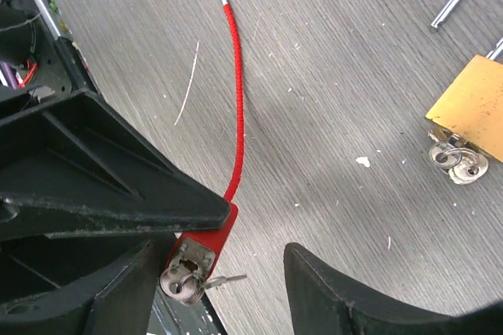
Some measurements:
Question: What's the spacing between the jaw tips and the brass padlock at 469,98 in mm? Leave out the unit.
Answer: 186

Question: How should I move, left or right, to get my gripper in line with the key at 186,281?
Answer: left

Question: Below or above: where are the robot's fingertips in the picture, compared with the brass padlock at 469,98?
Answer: below

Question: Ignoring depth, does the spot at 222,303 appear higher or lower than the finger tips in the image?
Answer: lower

